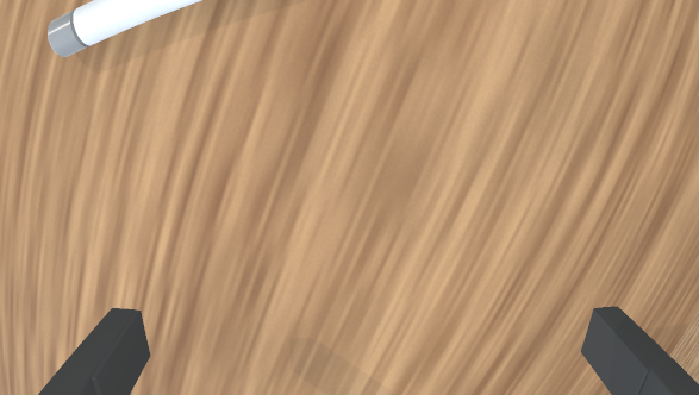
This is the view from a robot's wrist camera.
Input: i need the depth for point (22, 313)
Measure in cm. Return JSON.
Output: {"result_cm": 13.6}
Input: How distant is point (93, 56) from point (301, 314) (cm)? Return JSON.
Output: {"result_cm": 9.9}
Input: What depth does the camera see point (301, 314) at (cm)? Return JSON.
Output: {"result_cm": 13.8}
